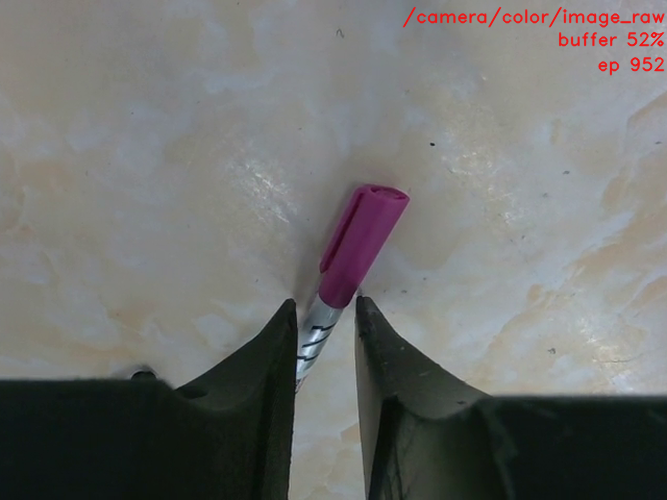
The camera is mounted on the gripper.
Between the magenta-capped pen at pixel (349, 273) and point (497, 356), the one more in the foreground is the magenta-capped pen at pixel (349, 273).
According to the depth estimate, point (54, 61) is 123mm from the camera.
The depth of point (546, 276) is 142mm.
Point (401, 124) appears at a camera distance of 123mm.
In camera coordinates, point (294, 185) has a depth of 135mm.
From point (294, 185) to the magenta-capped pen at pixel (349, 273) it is 31mm.
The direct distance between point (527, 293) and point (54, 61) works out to 157mm.
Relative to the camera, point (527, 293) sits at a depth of 145mm.
